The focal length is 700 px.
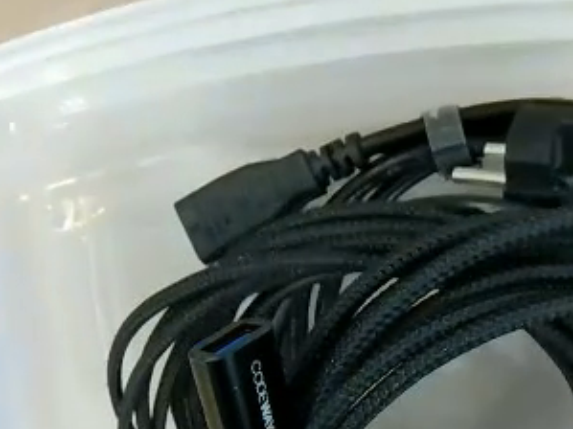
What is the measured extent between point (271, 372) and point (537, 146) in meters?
0.082

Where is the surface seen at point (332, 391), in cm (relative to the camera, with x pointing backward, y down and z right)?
(-13.1, 3.4, 0.9)

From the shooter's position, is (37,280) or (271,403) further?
(37,280)

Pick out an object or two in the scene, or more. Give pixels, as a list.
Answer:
- braided cable (516, 278)
- cables (497, 366)

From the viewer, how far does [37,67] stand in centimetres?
13.3

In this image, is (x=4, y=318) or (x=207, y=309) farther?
(x=4, y=318)

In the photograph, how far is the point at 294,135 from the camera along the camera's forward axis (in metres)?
0.223

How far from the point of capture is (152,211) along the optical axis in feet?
0.785

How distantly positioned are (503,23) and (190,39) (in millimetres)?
60

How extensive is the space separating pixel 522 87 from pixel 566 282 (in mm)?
89

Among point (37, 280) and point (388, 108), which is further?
point (37, 280)

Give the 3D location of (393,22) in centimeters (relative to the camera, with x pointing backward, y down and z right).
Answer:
(-12.6, -3.6, 2.0)

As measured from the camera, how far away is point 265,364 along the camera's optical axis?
126mm

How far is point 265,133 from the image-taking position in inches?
8.84

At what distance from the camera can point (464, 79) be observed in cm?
20.2

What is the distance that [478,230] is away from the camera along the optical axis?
132mm

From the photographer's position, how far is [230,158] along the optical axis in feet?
0.758

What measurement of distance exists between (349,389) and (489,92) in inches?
4.52
